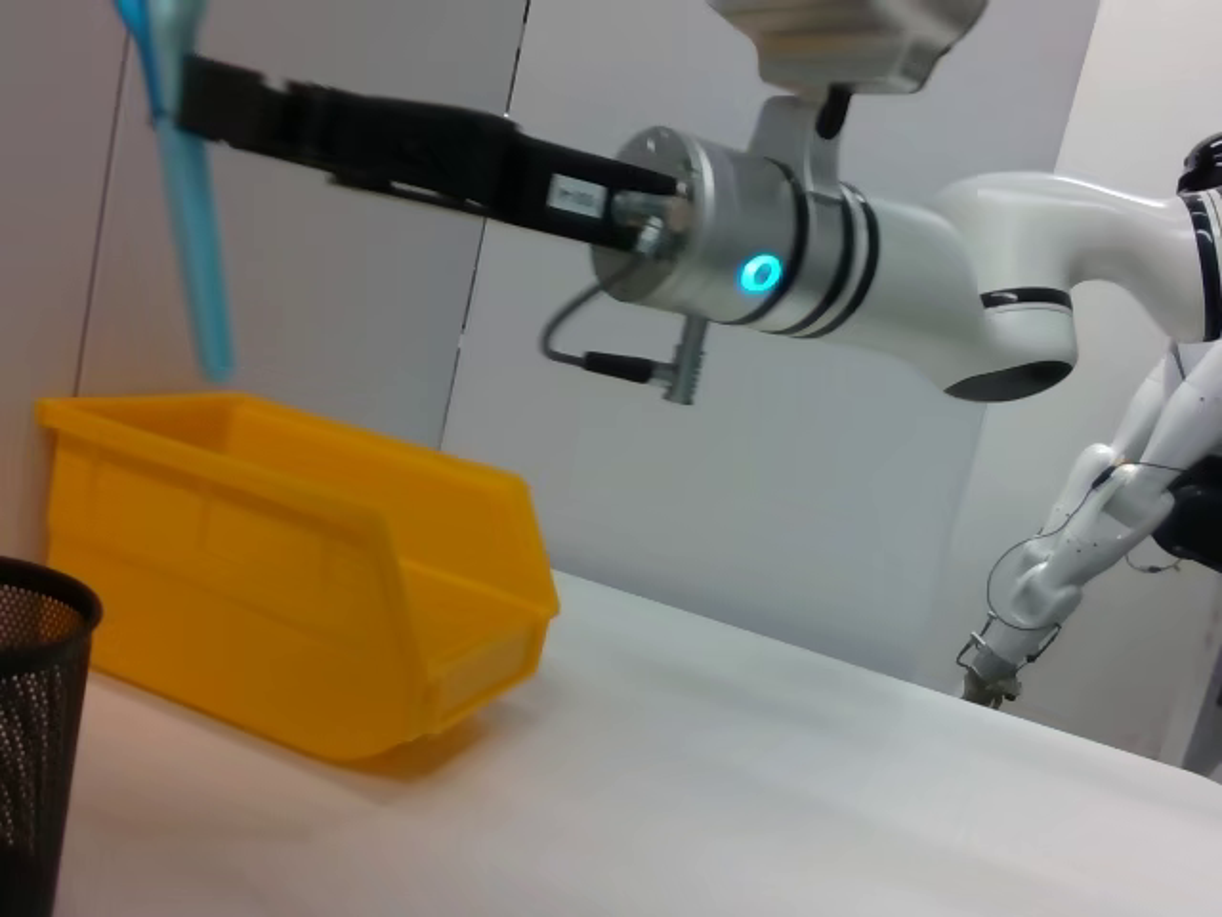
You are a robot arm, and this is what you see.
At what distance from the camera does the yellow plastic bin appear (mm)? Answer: 481 mm.
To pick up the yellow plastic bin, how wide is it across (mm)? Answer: 237 mm.
